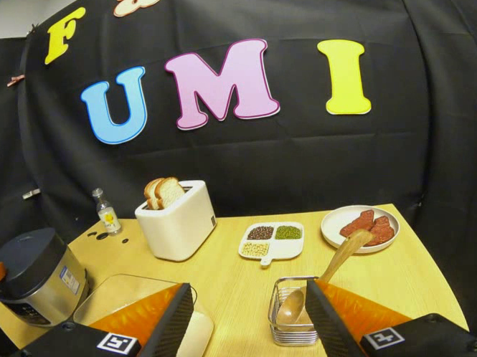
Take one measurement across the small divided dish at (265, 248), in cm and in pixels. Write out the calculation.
Physical size ≈ 15.8 cm
Edge pixels: (238, 246), (303, 243)
Apparent size = √((303 - 238)² + (246 - 243)²) = 65 px
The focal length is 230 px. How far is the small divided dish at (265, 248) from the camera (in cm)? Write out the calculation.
Depth = focal length · physical size / apparent size = 230 · 15.8 / 65 = 55.9 cm
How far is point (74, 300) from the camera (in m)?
0.326
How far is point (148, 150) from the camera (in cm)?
78.2
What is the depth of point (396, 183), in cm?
75.9
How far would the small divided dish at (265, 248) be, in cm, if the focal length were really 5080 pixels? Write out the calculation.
Depth = focal length · physical size / apparent size = 5080 · 15.8 / 65 = 1234.8 cm
